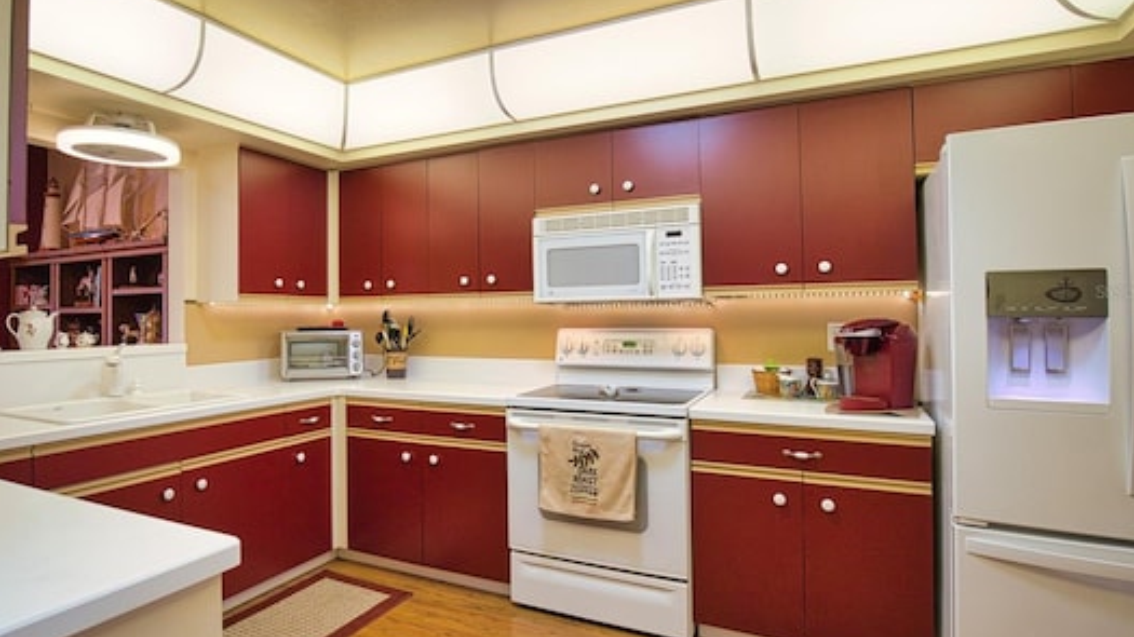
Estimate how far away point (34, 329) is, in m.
2.697
